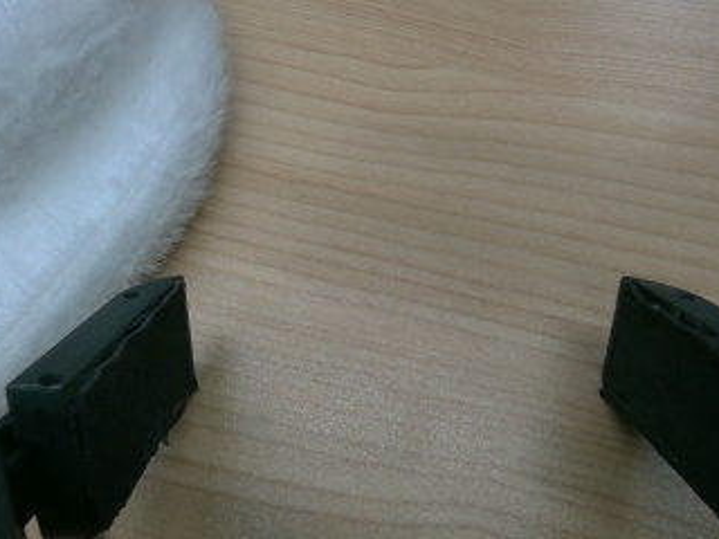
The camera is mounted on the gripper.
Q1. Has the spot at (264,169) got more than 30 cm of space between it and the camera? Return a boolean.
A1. false

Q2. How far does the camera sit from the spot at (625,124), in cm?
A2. 13 cm.

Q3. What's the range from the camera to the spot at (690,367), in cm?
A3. The depth is 7 cm.

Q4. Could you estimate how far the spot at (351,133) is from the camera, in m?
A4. The depth is 0.13 m.

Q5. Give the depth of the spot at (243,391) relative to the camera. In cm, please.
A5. Its depth is about 10 cm.

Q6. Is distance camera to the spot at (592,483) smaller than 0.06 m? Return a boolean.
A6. false

